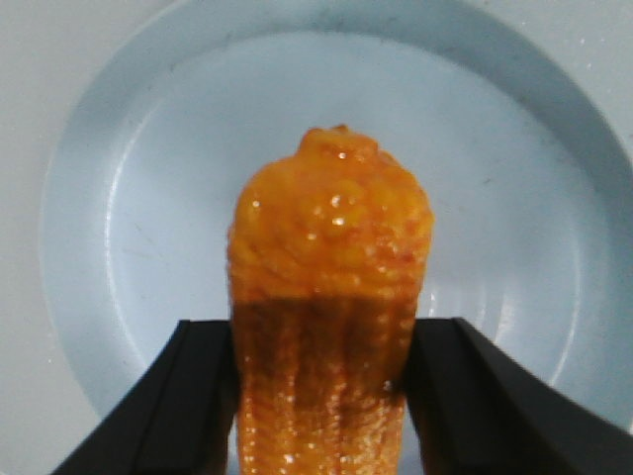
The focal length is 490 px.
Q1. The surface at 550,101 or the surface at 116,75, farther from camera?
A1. the surface at 116,75

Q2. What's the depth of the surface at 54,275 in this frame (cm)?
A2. approx. 17.3 cm

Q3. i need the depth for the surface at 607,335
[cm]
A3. approx. 14.4 cm

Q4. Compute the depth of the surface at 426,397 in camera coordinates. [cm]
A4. approx. 9.6 cm

